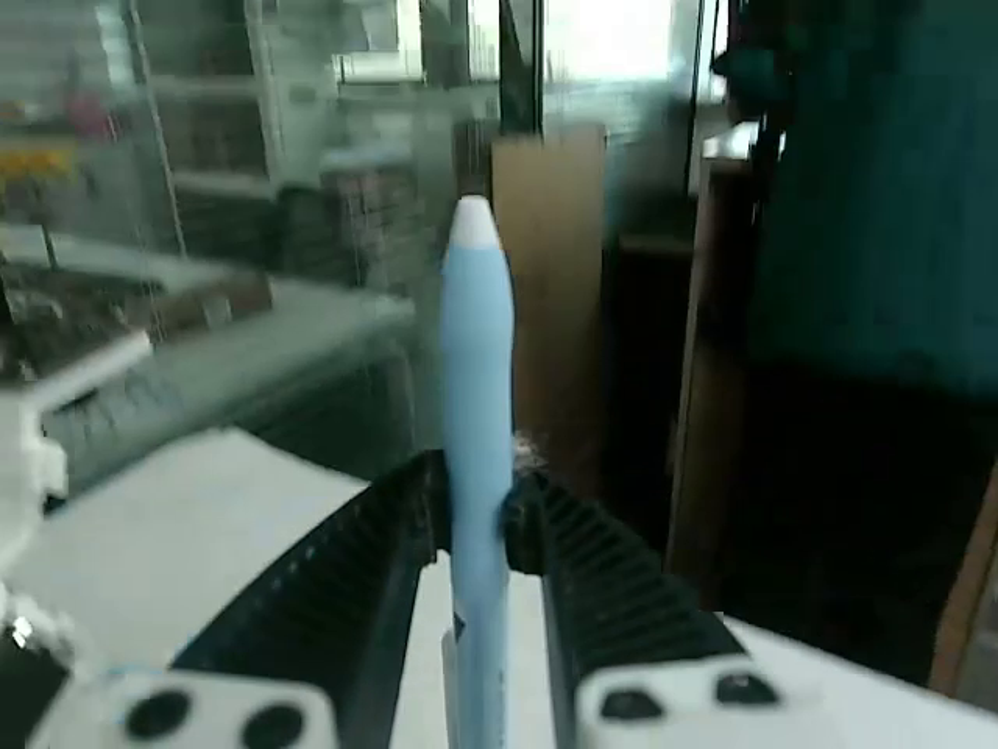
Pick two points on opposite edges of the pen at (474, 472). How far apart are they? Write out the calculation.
Actual size: about 1.2 cm
Opposite edges: (448, 472), (512, 472)
Apparent size = 512 - 448 = 64 px
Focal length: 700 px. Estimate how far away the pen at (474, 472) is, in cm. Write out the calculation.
Distance = focal length * actual size / apparent size = 700 * 1.2 / 64 = 13.1 cm
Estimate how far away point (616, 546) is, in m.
0.107
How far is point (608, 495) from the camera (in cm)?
174.7
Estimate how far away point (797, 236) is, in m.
0.921
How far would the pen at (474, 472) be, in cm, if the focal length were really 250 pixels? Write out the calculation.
Distance = focal length * actual size / apparent size = 250 * 1.2 / 64 = 4.7 cm
